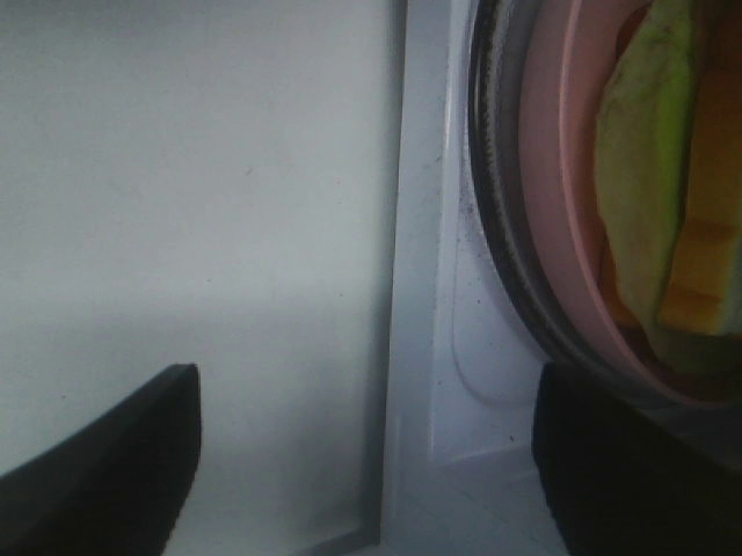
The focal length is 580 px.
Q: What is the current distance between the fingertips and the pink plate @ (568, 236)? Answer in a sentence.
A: The Euclidean distance from the gripper fingertips to the pink plate is 10 centimetres.
